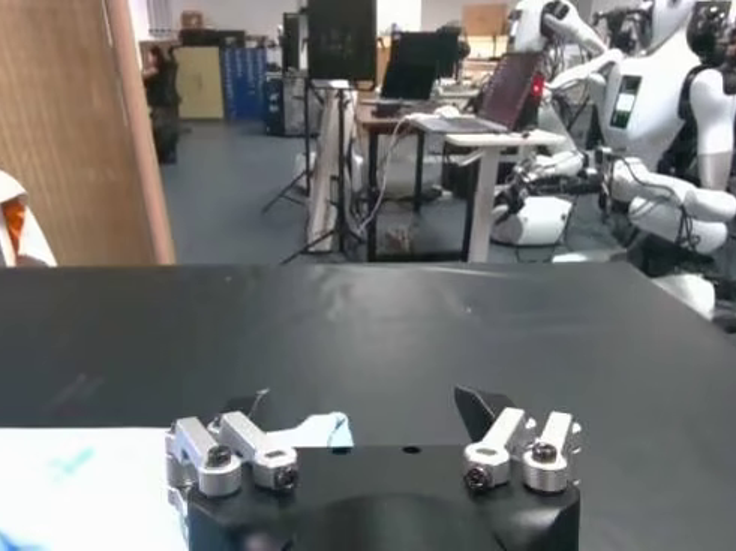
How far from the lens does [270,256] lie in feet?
9.262

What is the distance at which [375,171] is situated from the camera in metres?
2.259

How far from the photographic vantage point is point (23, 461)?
32.0 cm

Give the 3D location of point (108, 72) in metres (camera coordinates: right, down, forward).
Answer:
(-0.938, -0.734, 1.730)

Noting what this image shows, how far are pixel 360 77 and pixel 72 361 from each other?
1.894 m

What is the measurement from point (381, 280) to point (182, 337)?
0.241m

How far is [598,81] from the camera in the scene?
1.830 meters

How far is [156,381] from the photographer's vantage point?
0.414m

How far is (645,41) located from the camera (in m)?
1.630

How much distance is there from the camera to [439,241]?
3.037 metres

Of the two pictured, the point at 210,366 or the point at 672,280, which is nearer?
the point at 210,366

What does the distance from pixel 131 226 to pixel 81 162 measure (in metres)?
0.313

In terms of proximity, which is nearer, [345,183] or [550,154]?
[550,154]

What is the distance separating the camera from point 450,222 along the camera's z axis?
339.6cm

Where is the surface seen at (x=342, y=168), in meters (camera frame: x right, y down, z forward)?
(-0.121, -0.495, 2.289)

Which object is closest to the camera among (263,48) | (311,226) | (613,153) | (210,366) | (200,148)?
(210,366)

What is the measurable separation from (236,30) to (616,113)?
21.333ft

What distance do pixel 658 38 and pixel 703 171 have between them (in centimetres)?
44.2

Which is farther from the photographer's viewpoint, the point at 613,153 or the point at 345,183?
the point at 345,183

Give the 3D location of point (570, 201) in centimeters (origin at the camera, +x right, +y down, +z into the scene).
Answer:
(122.2, -44.8, 305.3)

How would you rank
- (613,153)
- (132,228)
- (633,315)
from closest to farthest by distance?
(633,315) < (613,153) < (132,228)

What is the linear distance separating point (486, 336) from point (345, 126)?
196.4 cm

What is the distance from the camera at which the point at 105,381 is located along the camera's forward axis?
41.2 centimetres
